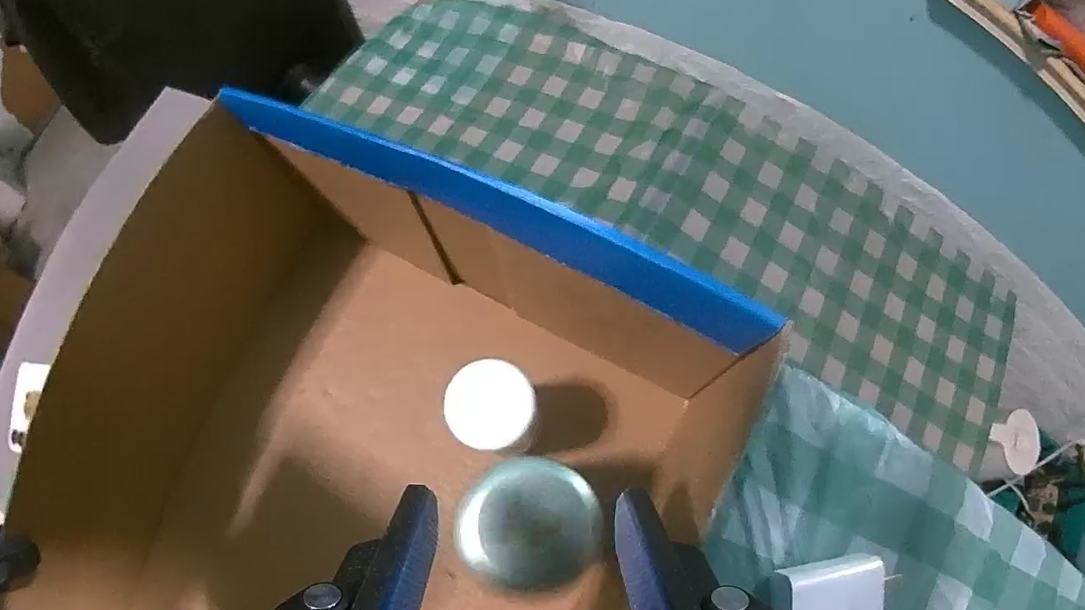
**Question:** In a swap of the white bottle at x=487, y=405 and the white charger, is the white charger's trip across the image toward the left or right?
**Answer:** left

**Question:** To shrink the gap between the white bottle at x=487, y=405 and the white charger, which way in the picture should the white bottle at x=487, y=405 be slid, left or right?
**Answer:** right

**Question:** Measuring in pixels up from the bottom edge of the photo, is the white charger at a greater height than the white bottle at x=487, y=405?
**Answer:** no

